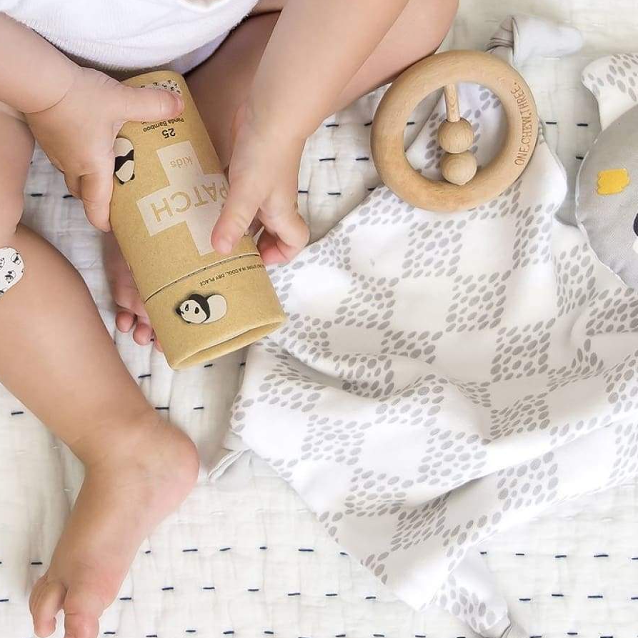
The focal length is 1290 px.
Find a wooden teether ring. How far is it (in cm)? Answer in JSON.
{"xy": [447, 79], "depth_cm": 51.7}
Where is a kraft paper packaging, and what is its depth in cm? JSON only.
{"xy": [181, 238], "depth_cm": 46.5}
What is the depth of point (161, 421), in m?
0.53
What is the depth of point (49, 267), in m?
0.51
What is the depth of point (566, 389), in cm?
51.1
